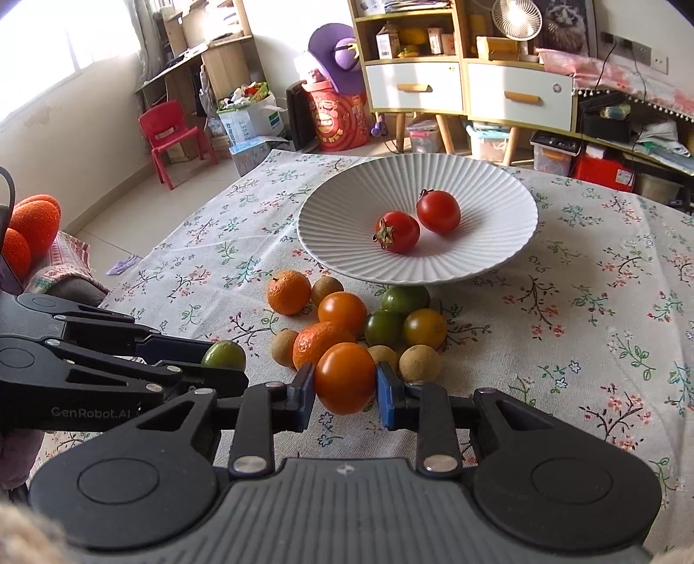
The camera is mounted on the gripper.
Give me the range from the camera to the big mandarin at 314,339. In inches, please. Roughly 7.3 in.
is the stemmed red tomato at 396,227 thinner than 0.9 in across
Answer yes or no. no
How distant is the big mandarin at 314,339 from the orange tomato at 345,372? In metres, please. Roughly 0.056 m.
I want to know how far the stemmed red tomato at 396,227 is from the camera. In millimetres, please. 254 mm.
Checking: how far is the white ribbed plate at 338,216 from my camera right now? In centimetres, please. About 29.7 cm from the camera.
